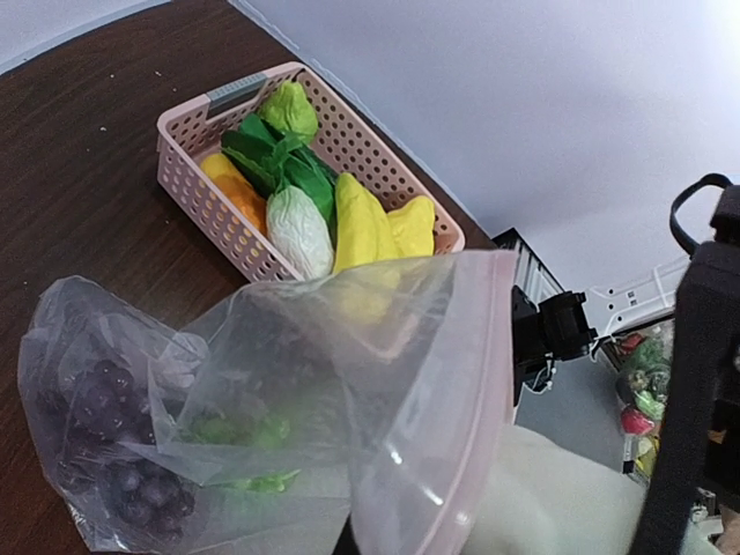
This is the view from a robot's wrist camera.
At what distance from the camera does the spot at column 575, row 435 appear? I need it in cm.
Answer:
59.9 cm
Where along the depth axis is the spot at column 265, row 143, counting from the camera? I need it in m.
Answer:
0.314 m
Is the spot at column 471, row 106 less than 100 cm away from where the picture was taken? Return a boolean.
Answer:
True
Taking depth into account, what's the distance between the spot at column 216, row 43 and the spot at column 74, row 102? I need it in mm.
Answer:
226 mm
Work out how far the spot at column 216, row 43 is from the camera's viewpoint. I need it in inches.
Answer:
17.4 in
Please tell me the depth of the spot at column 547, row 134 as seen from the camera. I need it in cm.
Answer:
53.7 cm
